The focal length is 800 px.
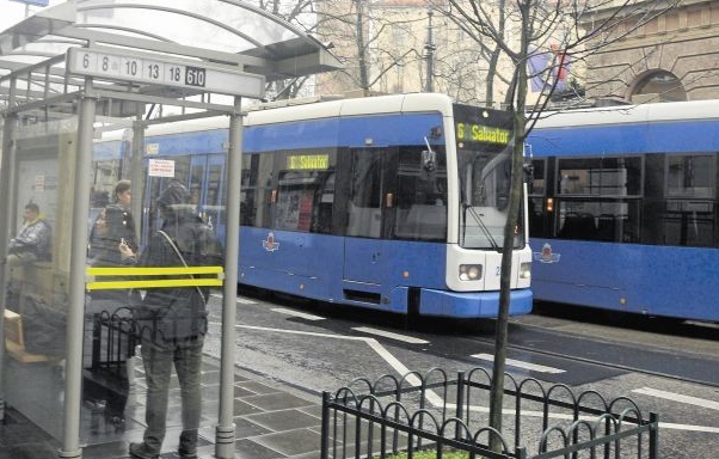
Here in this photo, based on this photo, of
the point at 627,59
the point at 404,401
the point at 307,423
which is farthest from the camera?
the point at 627,59

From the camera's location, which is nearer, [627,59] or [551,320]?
[551,320]

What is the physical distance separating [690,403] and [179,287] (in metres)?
5.05

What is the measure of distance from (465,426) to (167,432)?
2.71m

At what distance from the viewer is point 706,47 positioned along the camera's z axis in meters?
20.0

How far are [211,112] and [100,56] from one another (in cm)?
105

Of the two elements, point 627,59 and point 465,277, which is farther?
point 627,59

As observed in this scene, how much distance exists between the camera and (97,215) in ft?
18.2

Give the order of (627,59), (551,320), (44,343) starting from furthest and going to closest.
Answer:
1. (627,59)
2. (551,320)
3. (44,343)

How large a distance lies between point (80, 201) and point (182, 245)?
83 cm

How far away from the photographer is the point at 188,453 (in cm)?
530

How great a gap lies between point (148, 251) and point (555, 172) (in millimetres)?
9312

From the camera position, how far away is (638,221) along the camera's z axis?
1213 centimetres

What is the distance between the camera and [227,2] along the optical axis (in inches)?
217

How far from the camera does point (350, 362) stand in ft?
30.4

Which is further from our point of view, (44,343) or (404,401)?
(404,401)

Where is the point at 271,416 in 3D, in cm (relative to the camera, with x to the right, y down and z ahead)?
(-70, 150, 645)

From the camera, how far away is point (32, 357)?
550 cm

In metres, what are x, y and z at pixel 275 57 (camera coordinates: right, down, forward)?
(-0.62, -1.25, 5.83)

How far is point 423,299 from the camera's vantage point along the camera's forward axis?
11.2 m

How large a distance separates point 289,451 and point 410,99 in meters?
6.98

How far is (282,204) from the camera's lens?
13.6 metres

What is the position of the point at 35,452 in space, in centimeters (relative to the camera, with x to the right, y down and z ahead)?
(-213, 146, 530)
